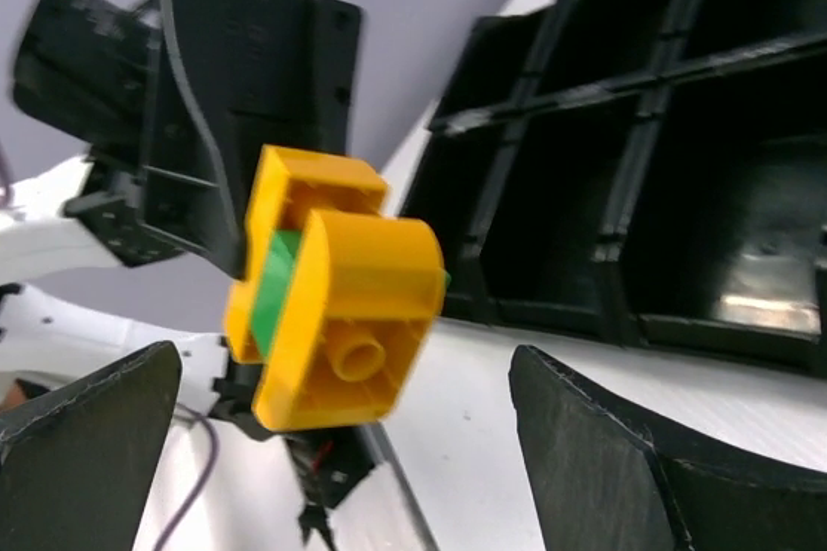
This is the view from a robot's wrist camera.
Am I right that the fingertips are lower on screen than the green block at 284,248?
yes
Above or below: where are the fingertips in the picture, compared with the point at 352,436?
above
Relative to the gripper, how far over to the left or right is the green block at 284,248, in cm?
left by 1.5 centimetres
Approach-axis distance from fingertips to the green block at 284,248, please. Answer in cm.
1.9 centimetres
